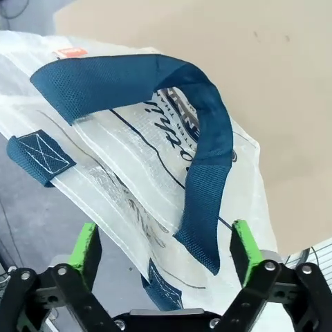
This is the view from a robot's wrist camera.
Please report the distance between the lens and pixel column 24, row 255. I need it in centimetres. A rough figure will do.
157 cm
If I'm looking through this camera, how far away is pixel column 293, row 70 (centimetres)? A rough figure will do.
36 cm
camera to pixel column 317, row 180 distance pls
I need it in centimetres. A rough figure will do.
41 cm
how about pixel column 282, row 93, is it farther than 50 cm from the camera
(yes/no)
no
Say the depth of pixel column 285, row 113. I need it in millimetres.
385 mm
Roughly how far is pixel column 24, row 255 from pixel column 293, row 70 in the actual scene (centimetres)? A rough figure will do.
194 cm
